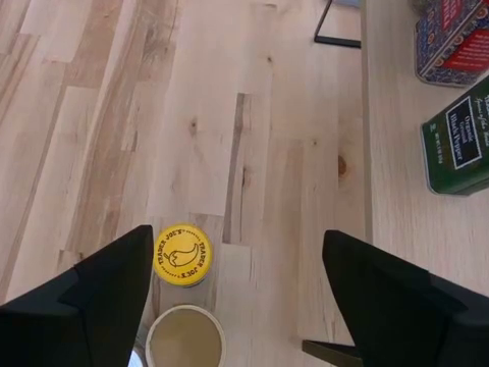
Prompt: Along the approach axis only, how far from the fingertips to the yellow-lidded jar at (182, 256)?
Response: 128mm

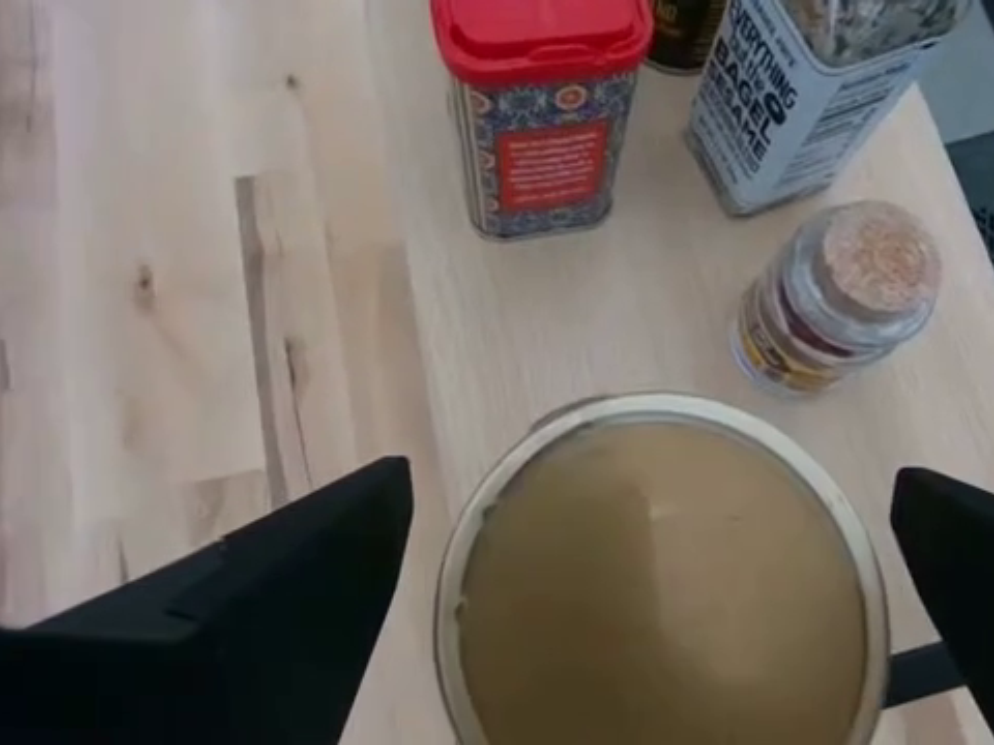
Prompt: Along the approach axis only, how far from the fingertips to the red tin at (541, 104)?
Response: 71mm

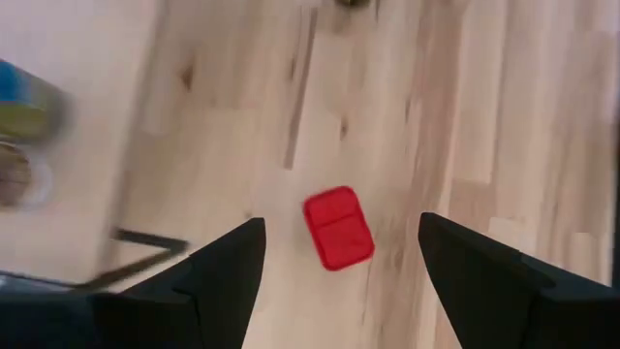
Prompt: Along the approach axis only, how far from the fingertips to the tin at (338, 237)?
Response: 133mm

